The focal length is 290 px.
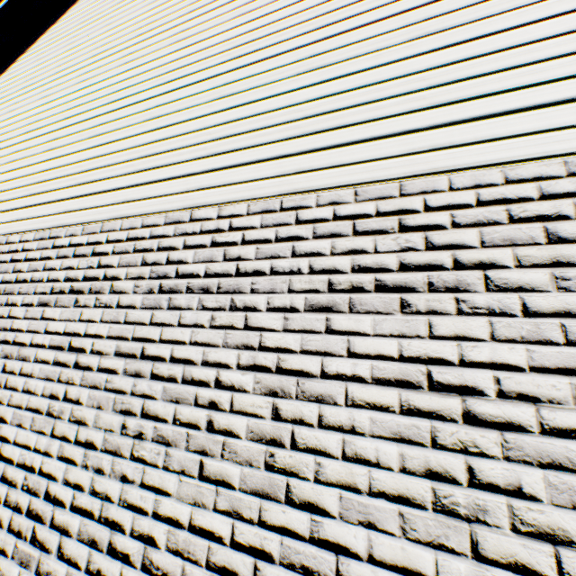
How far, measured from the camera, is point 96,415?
6.39 feet

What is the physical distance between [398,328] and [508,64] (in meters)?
1.73

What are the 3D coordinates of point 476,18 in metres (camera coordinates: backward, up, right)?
(-1.91, 1.79, 1.25)

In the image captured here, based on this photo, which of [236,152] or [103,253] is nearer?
[236,152]

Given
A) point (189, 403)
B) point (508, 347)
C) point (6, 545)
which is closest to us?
point (508, 347)

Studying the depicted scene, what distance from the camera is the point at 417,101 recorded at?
1.86 metres

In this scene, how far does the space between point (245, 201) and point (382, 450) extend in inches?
69.1

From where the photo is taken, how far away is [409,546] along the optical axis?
3.80ft

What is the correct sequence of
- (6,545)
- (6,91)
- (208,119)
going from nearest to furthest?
(6,545) → (208,119) → (6,91)

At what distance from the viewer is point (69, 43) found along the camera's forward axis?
184 inches

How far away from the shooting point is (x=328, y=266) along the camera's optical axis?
1697mm

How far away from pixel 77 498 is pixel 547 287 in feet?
9.27

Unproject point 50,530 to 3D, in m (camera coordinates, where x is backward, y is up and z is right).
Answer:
(-1.78, -1.50, -1.46)

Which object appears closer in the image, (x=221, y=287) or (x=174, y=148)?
(x=221, y=287)

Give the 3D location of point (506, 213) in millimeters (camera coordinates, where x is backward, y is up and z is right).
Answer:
(-1442, 372, 1093)

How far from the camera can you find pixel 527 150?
151 centimetres

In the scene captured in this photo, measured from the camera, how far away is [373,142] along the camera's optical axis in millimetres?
1874

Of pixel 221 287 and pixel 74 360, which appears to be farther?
pixel 74 360

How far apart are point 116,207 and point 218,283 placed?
151 cm

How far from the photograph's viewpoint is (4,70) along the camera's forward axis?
18.0 ft

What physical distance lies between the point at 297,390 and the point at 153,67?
155 inches

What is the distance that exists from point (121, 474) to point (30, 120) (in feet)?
16.7

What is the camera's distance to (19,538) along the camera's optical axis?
1841 millimetres
